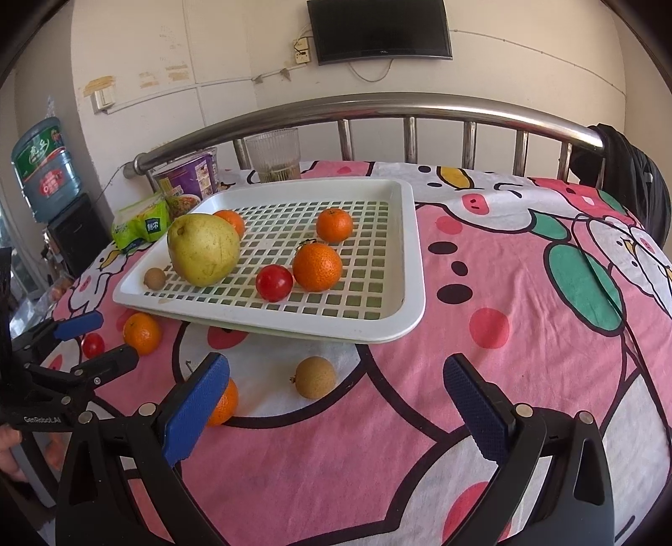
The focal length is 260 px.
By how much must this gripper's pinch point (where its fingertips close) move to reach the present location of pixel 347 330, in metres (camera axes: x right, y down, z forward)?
(0.007, -0.008, 0.018)

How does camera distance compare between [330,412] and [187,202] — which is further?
[187,202]

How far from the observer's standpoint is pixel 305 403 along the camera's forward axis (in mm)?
151

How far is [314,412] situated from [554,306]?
22.0cm

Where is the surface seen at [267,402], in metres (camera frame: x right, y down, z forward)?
(-0.043, 0.080, 0.152)

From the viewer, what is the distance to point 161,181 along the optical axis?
1.135ft

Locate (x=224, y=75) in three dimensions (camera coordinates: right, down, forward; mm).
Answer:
(-624, -1175, 1032)

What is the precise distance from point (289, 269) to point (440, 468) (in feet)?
0.662

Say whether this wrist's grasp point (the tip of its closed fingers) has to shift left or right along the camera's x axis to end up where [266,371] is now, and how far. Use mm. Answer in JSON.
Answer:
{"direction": "left", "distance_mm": 49}

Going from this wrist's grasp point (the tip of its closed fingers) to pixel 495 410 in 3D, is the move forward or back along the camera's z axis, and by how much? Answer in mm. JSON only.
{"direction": "back", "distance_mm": 66}

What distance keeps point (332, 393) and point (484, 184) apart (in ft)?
1.382

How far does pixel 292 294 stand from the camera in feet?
0.693

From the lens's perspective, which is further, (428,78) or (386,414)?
(428,78)

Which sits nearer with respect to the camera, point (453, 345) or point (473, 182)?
point (453, 345)

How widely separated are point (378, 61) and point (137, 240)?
4.870 feet

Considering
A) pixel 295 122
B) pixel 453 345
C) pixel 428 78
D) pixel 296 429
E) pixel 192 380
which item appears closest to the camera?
pixel 192 380

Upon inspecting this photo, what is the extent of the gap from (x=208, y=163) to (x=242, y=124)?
229 mm

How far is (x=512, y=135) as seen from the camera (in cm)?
108.6

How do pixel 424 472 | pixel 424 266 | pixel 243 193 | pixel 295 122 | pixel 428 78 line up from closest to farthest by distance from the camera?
pixel 424 472
pixel 424 266
pixel 243 193
pixel 295 122
pixel 428 78

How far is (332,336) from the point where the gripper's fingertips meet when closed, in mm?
18

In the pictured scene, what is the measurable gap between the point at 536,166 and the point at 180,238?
1.841m

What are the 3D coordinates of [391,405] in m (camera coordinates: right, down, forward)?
(0.035, 0.076, 0.142)

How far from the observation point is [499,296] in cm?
19.2

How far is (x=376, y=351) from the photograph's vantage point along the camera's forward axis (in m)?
0.174

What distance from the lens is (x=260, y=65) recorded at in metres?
1.185

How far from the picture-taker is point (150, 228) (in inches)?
13.08

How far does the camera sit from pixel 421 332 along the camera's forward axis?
180 millimetres
